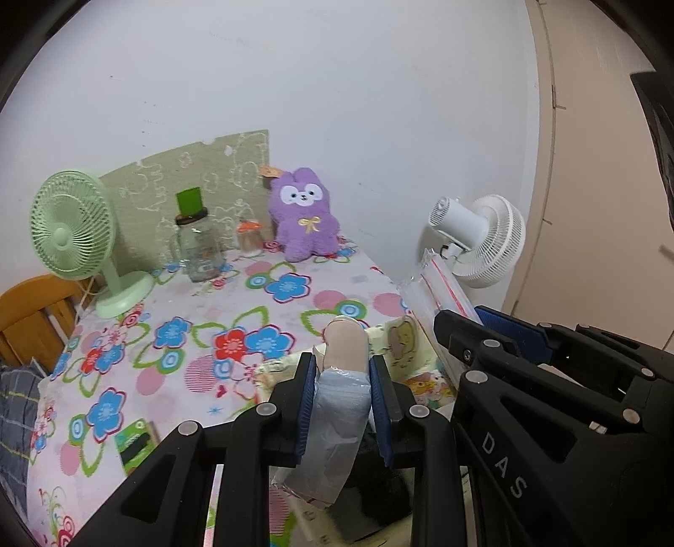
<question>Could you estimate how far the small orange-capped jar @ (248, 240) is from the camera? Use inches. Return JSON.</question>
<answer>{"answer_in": 21.1}</answer>
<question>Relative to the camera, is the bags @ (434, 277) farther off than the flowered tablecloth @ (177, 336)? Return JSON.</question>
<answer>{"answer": false}</answer>
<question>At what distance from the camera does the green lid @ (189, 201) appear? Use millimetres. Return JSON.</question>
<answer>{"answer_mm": 404}</answer>
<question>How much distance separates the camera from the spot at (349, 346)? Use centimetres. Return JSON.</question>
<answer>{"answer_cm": 11.7}</answer>
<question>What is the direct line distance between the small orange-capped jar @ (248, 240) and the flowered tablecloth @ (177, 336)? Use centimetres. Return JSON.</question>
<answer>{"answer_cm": 27.2}</answer>
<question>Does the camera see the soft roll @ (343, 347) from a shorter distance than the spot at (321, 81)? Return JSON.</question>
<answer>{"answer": true}</answer>
